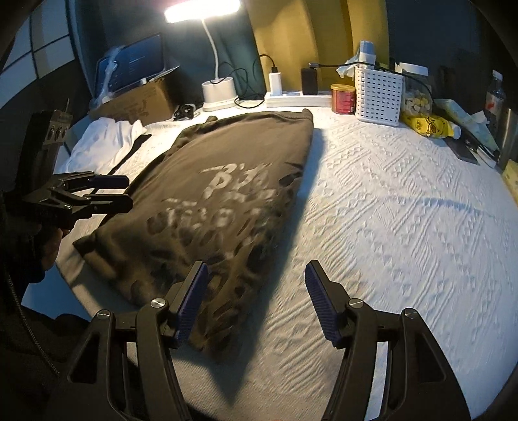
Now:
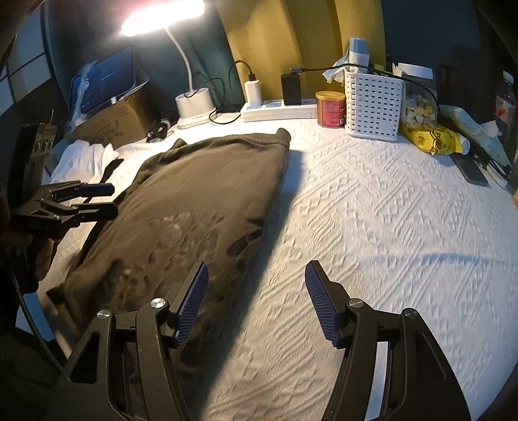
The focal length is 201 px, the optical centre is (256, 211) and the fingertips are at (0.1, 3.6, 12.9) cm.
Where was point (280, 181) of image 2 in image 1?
[310, 144]
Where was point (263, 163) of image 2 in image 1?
[295, 131]
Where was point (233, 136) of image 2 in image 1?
[266, 112]
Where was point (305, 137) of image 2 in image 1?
[323, 119]
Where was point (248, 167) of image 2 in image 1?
[283, 134]
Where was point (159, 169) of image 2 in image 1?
[196, 137]
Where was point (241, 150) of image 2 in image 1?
[274, 122]
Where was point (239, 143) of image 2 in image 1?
[271, 118]
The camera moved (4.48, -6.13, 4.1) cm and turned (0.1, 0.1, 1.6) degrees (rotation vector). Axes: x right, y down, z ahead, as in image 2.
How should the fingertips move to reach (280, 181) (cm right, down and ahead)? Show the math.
Match in image 1: (310, 144)
Lens distortion: too large to triangulate
Depth ≈ 21.4 cm
Right of the camera = (x - centre x) × depth / focal length = (280 - 256) × 21.4 / 201 = 2.6 cm
Down from the camera = (y - centre y) × depth / focal length = (181 - 211) × 21.4 / 201 = -3.2 cm
Offset = (right, down, depth) - fingertips = (2.6, -3.2, 21.4) - (0.1, 3.6, 12.9) = (2.5, -6.8, 8.5) cm
Between the fingers? no
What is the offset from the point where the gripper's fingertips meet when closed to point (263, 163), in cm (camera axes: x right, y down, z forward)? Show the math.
Match in image 1: (295, 131)
Lens distortion: too large to triangulate
Depth ≈ 23.2 cm
Right of the camera ≈ 0.8 cm
Down from the camera ≈ -5.7 cm
Offset = (right, down, depth) - fingertips = (0.8, -5.7, 23.2) - (0.1, 3.6, 12.9) = (0.7, -9.3, 10.3) cm
Between the fingers? no
